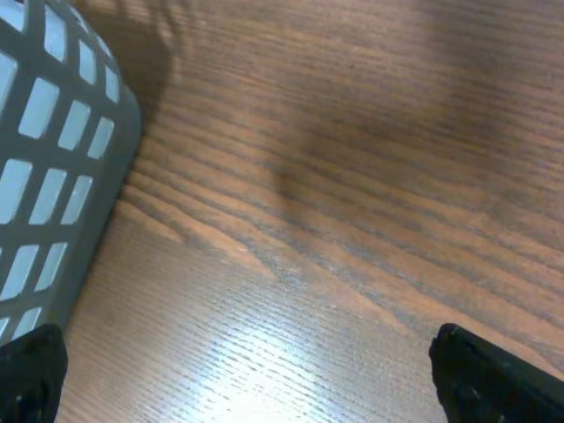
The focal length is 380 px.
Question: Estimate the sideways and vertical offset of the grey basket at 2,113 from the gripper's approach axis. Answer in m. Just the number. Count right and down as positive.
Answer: -0.081, -0.046

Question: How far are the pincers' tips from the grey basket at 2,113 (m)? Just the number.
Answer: 0.111

